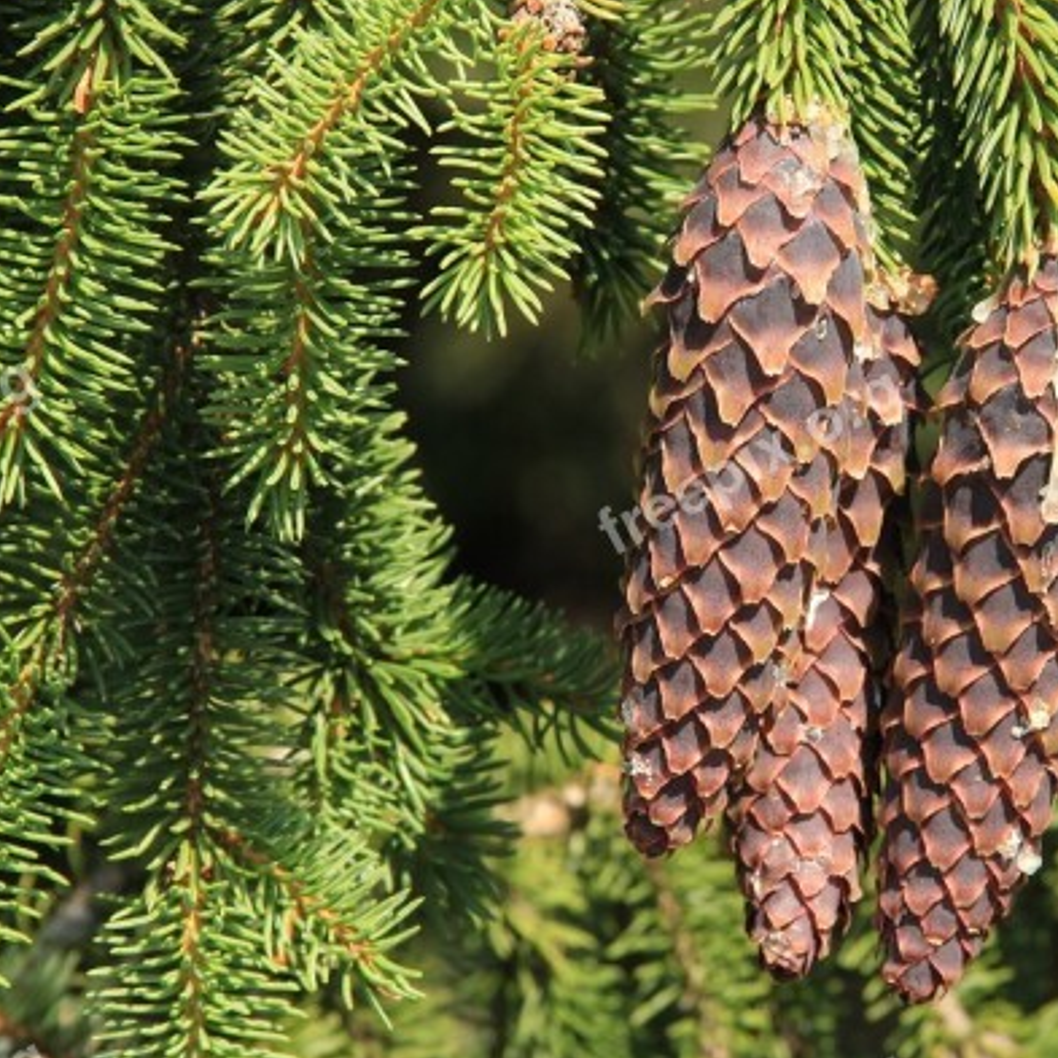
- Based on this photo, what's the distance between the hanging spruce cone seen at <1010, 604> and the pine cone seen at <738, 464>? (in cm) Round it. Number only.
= 5
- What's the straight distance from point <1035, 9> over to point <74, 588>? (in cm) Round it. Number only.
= 19
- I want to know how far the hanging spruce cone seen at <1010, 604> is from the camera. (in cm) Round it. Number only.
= 52
